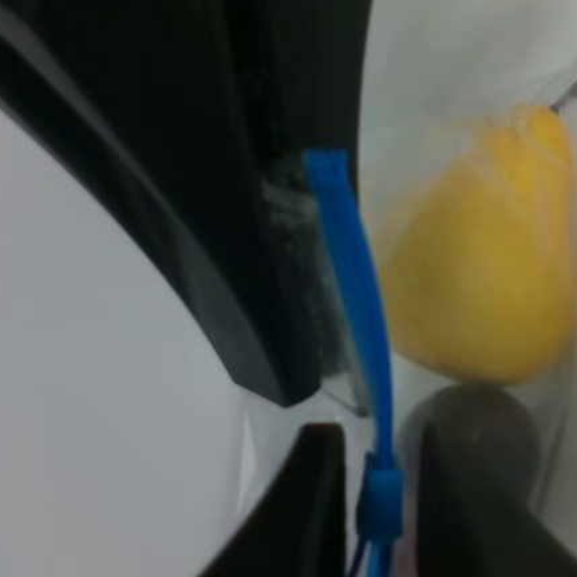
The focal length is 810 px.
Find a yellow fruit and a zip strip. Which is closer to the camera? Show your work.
Yellow fruit: at (487, 279), depth ~ 21.0 cm
Zip strip: at (358, 292), depth ~ 11.2 cm
Compare the depths: 11.2 < 21.0
Answer: zip strip
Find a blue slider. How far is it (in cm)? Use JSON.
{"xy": [379, 501], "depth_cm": 11.9}
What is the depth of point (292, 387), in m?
0.123
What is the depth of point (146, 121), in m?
0.093
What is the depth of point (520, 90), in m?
0.282
